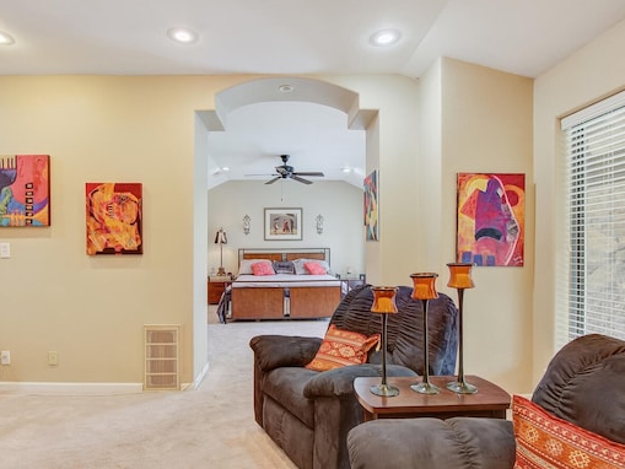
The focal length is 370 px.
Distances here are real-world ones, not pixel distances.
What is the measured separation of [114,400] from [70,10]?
2.72m

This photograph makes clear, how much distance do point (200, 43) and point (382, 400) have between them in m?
2.47

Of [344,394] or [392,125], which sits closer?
[344,394]

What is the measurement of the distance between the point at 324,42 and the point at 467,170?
1.35m

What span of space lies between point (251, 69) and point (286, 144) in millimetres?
2360

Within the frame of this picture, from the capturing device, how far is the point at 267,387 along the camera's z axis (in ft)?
7.34

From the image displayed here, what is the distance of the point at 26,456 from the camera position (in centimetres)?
197

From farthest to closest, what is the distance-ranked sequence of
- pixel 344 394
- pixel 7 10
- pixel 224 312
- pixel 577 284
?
pixel 224 312 → pixel 577 284 → pixel 7 10 → pixel 344 394

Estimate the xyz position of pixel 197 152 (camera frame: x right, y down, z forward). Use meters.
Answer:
(-1.01, -0.70, 3.12)

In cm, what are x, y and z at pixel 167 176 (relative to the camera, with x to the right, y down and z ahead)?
(-122, -49, 300)

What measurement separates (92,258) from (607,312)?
3636 millimetres

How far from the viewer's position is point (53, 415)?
247 cm

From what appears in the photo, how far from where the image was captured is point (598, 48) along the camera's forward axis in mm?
2316

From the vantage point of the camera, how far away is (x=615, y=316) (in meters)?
2.28

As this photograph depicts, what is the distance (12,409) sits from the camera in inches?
99.6

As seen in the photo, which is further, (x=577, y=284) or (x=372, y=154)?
(x=372, y=154)

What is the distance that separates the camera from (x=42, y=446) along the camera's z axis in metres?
2.08

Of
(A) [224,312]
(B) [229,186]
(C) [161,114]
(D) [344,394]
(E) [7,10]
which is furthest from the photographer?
(B) [229,186]

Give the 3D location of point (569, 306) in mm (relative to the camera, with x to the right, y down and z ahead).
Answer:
(1681, 477, 2591)

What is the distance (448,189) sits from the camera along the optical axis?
9.03 ft

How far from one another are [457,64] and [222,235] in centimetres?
562

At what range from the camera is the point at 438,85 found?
9.12ft

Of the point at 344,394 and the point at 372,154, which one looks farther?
the point at 372,154
